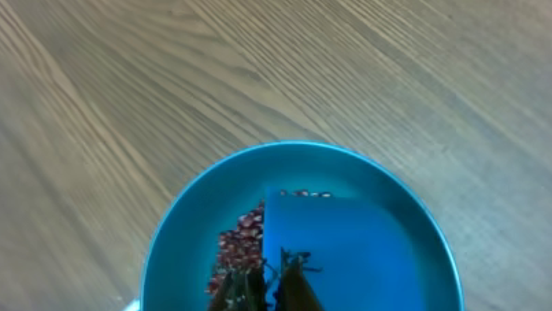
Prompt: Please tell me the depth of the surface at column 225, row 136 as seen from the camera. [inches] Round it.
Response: 14 inches

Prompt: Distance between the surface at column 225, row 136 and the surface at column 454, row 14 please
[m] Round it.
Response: 0.21 metres

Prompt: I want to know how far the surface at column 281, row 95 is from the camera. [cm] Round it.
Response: 36 centimetres

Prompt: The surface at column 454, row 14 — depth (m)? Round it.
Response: 0.35 metres

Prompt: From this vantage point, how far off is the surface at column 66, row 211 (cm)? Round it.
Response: 38 centimetres

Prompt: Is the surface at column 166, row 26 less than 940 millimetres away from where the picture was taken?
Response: Yes

